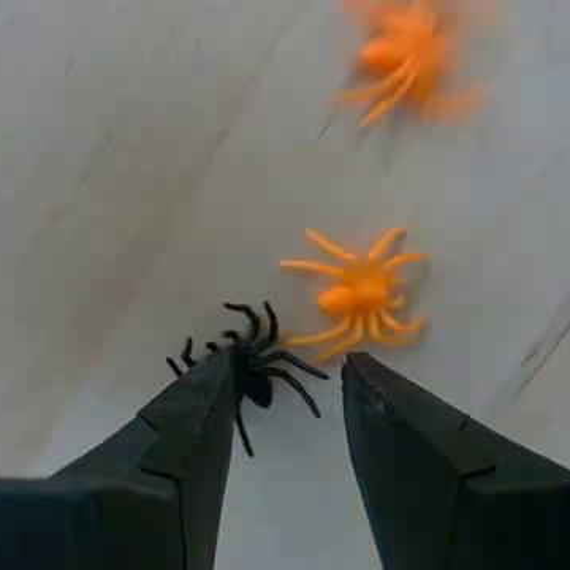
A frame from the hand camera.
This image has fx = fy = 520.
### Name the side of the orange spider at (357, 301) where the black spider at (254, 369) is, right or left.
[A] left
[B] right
A

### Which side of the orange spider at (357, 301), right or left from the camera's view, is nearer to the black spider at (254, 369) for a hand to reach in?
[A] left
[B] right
A

